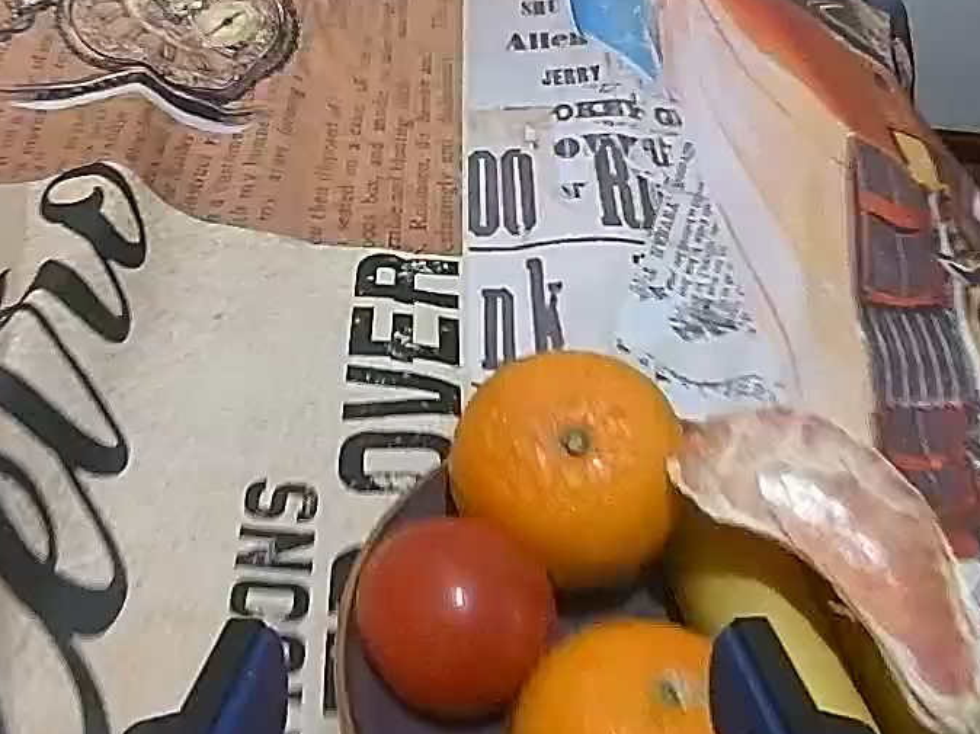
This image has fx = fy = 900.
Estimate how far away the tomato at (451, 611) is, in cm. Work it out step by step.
Real size ≈ 4.8 cm
Endpoints: (396, 694), (504, 532)
Size in the image = √((504 - 396)² + (694 - 532)²) = 195 px
Distance from the camera = focal length × real size / size in the image = 900 × 4.8 / 195 = 22.2 cm
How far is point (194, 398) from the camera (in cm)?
29.1
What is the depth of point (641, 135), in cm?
41.7
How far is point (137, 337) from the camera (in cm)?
29.6
